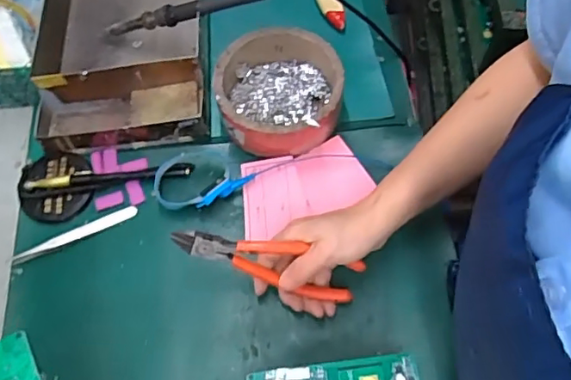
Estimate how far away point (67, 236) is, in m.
0.497
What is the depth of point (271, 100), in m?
0.521
